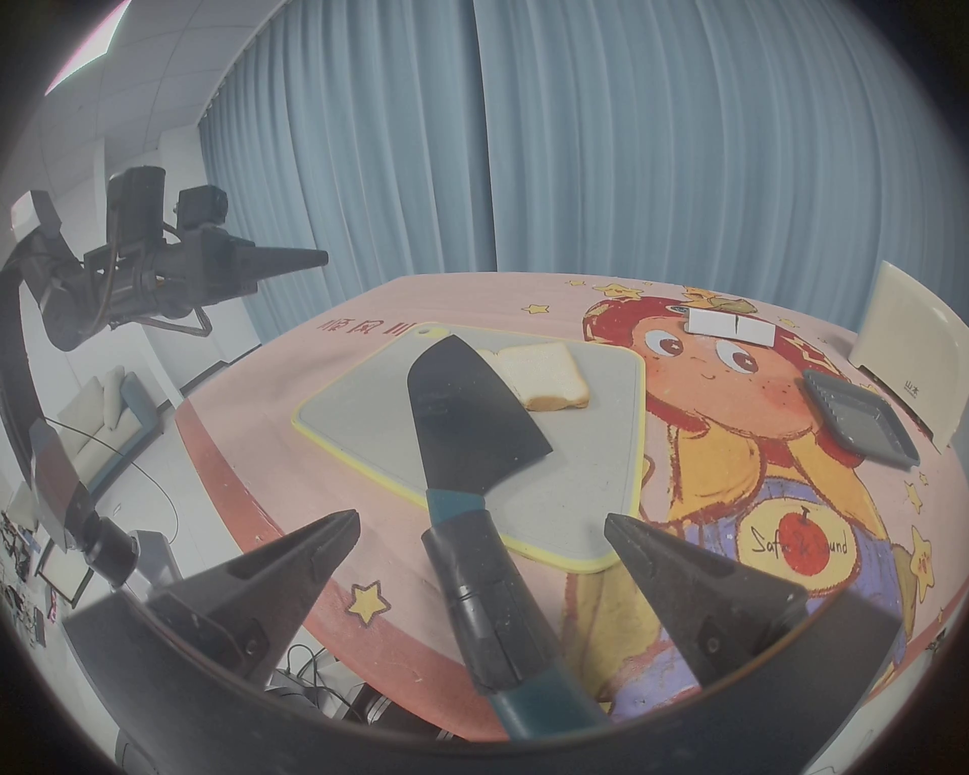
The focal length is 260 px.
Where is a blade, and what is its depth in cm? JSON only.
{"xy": [476, 434], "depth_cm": 15.1}
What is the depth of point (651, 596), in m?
0.062
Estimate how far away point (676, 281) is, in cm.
77.3
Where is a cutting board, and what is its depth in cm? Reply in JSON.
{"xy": [550, 509], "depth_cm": 11.5}
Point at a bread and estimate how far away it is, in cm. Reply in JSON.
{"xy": [543, 375], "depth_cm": 18.7}
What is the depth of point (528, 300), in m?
0.372
